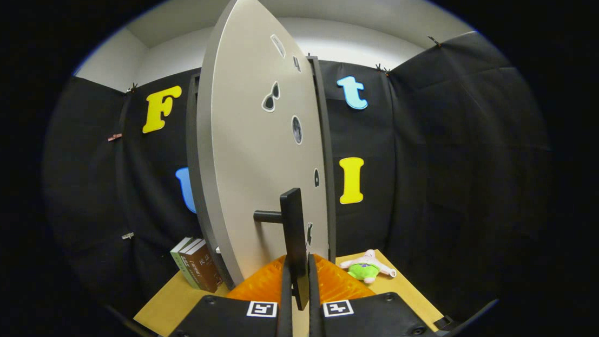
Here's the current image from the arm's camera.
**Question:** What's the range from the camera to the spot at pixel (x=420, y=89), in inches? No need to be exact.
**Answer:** 32 inches

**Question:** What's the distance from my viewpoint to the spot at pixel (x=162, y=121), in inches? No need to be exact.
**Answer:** 29 inches

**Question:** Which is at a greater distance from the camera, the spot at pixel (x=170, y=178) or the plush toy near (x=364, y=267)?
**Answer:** The spot at pixel (x=170, y=178)

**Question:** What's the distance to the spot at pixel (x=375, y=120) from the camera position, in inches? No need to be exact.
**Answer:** 42 inches

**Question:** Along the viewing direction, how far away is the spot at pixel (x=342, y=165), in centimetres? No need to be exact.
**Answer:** 105 centimetres

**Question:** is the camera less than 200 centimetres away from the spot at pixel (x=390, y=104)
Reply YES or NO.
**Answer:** YES

